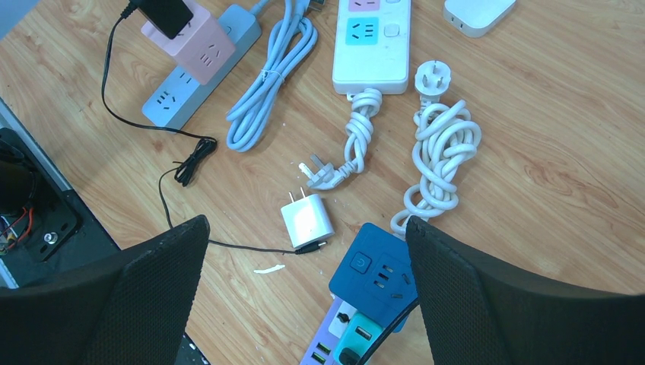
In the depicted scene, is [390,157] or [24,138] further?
[24,138]

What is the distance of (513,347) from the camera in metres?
0.07

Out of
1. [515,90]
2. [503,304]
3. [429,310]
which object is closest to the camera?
[503,304]

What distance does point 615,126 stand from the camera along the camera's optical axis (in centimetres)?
31.1

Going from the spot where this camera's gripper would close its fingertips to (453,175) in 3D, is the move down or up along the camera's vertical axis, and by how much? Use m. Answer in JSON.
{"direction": "up", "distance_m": 0.024}

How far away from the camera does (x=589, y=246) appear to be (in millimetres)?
293

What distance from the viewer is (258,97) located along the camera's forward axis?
1.115 ft

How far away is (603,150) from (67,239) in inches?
23.29

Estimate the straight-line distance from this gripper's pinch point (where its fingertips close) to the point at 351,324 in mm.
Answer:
134

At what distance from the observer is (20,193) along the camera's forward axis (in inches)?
15.16

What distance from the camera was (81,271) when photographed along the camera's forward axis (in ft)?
0.28

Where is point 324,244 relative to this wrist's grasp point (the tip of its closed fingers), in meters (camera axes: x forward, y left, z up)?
(0.188, -0.011, -0.046)

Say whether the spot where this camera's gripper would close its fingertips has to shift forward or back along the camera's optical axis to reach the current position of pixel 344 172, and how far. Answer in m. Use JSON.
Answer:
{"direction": "forward", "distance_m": 0.182}

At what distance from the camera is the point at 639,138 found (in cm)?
30.5

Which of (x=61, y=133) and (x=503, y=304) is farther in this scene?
(x=61, y=133)

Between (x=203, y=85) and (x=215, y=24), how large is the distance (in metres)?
0.07

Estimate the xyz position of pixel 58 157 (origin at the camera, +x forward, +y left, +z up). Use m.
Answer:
(0.428, 0.344, 0.031)

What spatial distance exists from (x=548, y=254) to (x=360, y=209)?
0.580ft

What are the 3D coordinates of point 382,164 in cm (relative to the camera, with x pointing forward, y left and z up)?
(34.5, -6.6, 1.7)

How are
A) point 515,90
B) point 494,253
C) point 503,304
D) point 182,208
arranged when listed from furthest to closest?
point 182,208 > point 515,90 > point 494,253 > point 503,304

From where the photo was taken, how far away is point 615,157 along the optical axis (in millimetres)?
305

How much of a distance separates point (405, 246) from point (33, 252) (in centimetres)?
43.9

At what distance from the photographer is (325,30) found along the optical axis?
0.40m

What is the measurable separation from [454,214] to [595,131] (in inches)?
6.19

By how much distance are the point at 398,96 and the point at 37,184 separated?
45.2cm

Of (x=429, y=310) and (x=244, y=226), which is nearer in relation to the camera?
(x=429, y=310)

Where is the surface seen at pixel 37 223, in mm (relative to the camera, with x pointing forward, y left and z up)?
(399, 347, -53)
